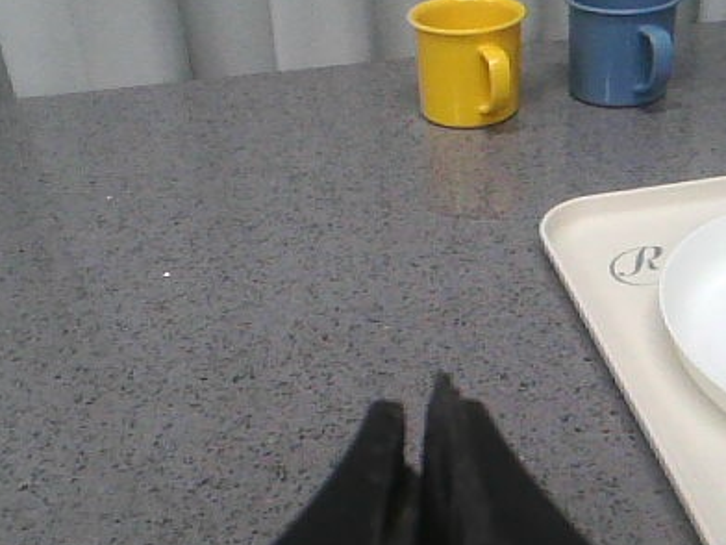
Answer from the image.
What is the depth value of pixel (554, 440)?
340 millimeters
Give me the direct distance from pixel (399, 525) to pixel (554, 440).
261 millimeters
Out of pixel (626, 71) and pixel (380, 291), which one is the farther away?
pixel (626, 71)
Is the gap between the camera and pixel (471, 41) smaller than 230 millimeters? Return a boolean.
false
I want to know how far pixel (660, 269) is from the camera.
426 millimeters
Out of pixel (347, 264) and pixel (399, 525), which one is the farther away?
pixel (347, 264)
Report the point-to-point distance between pixel (660, 269) and pixel (626, 71).
202 millimeters
